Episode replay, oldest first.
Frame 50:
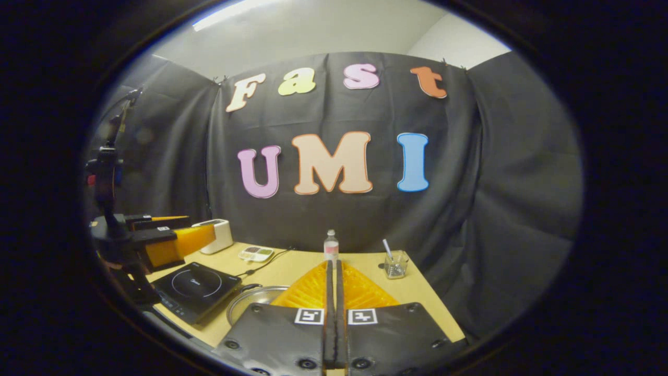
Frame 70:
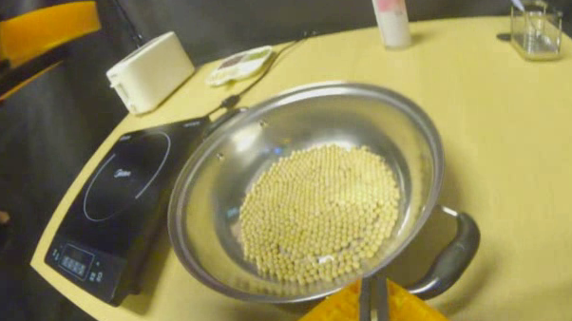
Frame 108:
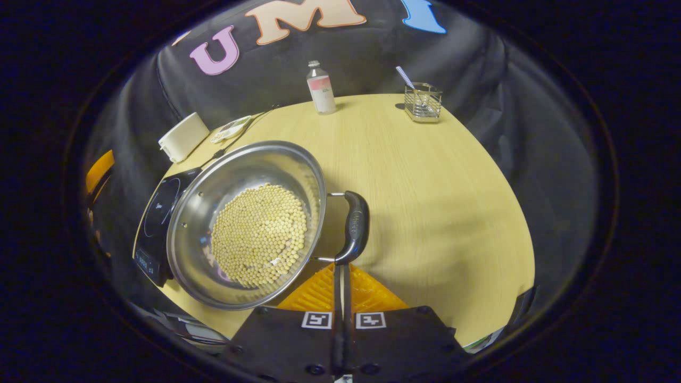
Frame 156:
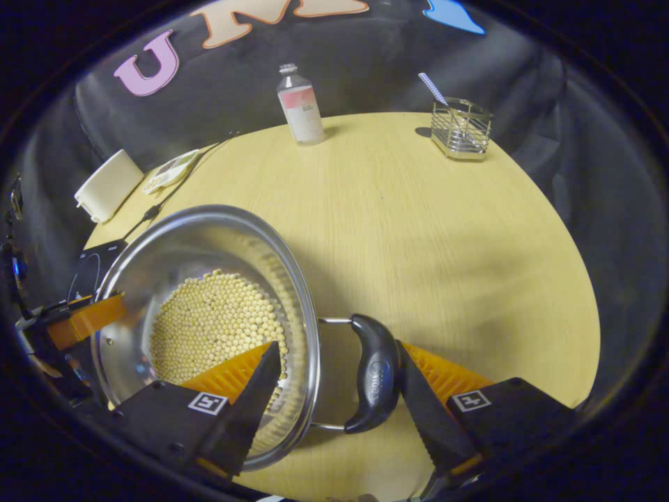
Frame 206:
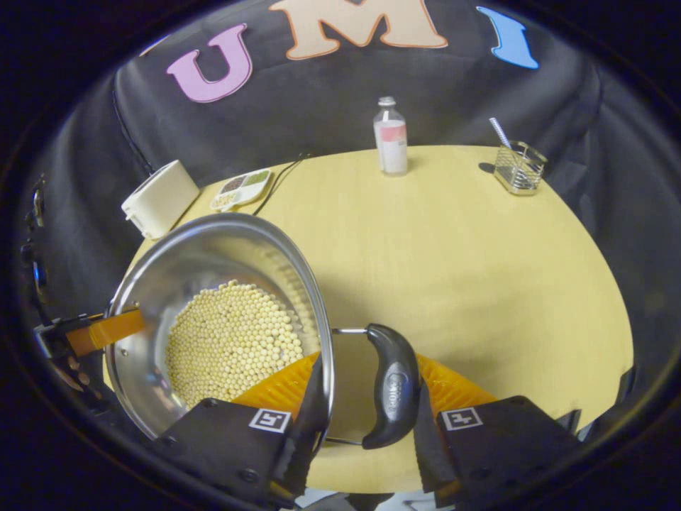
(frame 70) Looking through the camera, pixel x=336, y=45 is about 26.2 in away.
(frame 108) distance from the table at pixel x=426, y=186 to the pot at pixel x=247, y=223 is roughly 11.6 in
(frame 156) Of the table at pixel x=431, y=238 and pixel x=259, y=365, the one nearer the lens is pixel x=259, y=365.
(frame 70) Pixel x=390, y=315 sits 4.1 in from the camera.
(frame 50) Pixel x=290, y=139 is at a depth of 30.4 in.
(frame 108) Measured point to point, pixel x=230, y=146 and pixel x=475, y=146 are 26.7 in apart.
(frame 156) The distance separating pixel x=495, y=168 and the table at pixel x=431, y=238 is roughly 8.5 in.
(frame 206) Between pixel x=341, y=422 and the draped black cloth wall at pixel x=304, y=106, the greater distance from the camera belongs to the draped black cloth wall at pixel x=304, y=106.
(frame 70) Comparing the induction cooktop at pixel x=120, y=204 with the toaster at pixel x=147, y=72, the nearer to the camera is the induction cooktop.
